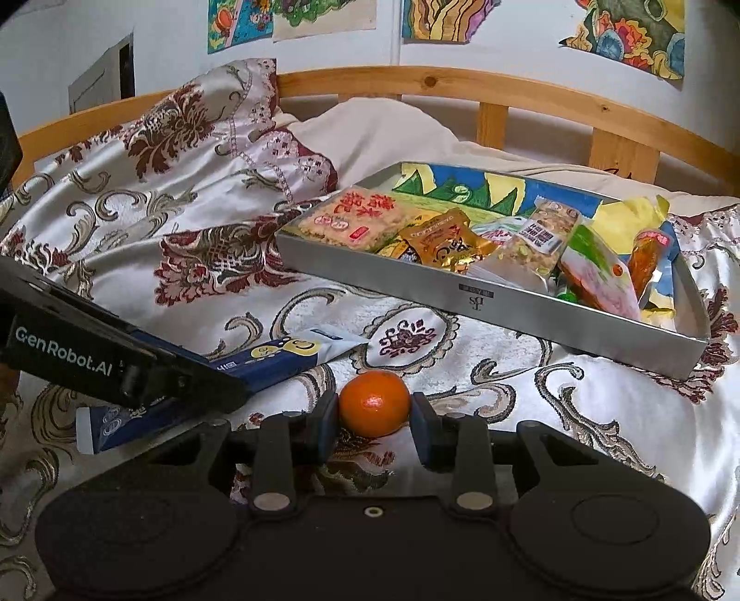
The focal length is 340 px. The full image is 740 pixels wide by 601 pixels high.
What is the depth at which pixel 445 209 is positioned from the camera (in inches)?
15.08

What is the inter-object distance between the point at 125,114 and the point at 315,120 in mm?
354

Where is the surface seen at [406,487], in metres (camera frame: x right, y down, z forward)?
(0.013, 0.067, 0.128)

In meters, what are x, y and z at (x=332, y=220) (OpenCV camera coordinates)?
(-0.037, -0.090, 0.304)

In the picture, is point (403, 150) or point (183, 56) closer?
point (403, 150)

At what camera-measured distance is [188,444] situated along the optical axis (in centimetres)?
7.6

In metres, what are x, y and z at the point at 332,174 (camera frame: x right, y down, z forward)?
(-0.055, -0.192, 0.428)

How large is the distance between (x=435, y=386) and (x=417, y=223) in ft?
0.606

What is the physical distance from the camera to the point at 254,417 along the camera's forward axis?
156 millimetres

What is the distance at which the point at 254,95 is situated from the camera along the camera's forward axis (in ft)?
1.594

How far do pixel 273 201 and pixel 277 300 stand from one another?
0.182m

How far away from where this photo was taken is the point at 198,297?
264 mm

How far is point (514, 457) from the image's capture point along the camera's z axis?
0.084m

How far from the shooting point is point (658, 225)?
27.4cm

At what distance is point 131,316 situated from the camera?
0.739ft

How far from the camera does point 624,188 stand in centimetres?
34.4

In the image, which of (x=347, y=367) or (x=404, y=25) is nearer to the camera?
(x=347, y=367)

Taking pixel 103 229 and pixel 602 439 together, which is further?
pixel 103 229

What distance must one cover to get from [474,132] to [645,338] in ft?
1.509

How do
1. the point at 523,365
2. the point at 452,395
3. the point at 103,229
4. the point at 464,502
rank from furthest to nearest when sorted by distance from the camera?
the point at 103,229
the point at 523,365
the point at 452,395
the point at 464,502

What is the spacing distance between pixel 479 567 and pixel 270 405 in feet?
0.457

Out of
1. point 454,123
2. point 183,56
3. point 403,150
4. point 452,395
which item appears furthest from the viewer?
point 183,56

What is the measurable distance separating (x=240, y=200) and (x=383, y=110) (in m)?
0.286
